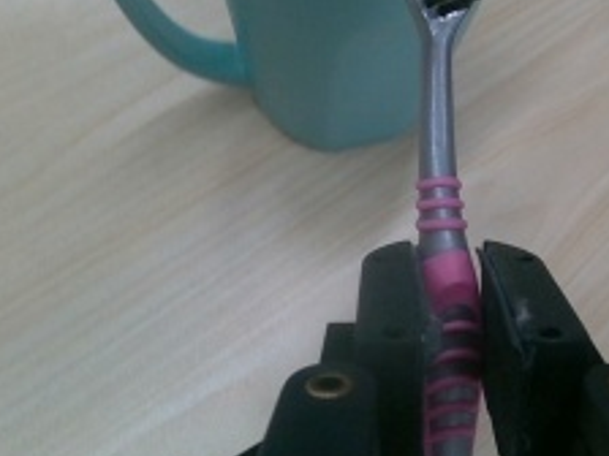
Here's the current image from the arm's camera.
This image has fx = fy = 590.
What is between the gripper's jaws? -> a grey and pink handle
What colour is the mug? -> The mug is teal.
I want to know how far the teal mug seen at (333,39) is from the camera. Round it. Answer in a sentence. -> Looking through the camera, the teal mug seen at (333,39) is about 16 centimetres away.
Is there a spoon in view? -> no, there isn't
